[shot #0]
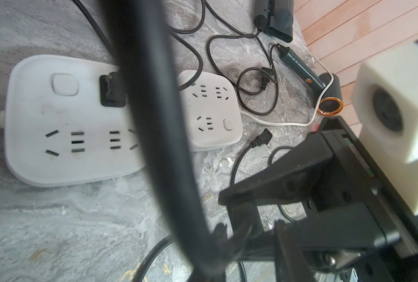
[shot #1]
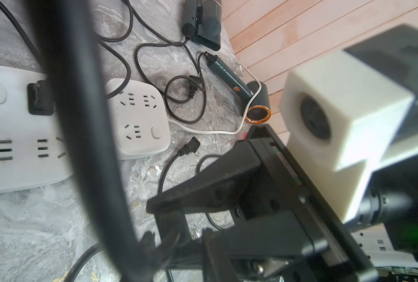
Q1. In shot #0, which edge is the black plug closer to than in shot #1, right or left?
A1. right

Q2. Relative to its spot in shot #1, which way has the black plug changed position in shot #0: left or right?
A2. right

